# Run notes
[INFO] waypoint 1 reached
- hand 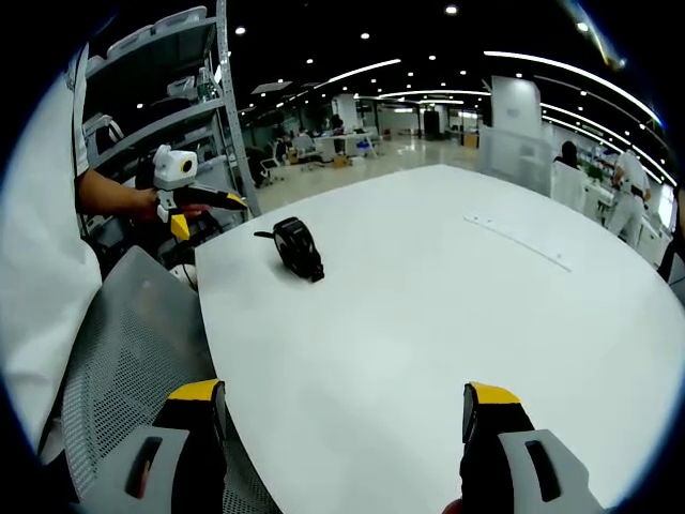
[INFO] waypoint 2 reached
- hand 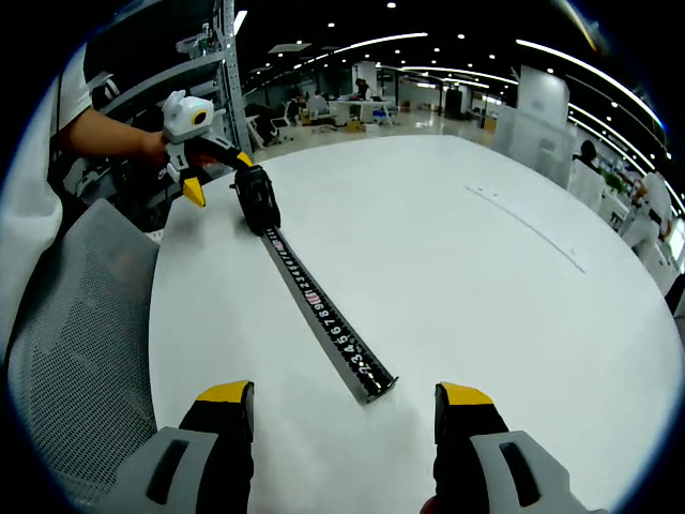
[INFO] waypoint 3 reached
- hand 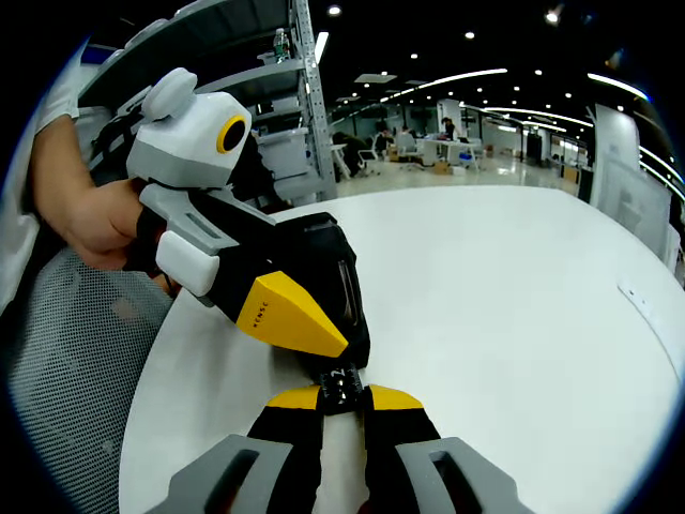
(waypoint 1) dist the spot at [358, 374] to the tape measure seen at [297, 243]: 8.5 in
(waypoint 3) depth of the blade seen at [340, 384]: 4.5 in
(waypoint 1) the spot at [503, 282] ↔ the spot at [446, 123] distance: 249.9 in
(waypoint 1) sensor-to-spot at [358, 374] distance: 8.5 in
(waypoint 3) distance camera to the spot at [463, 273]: 8.5 in
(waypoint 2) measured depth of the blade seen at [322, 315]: 7.5 in
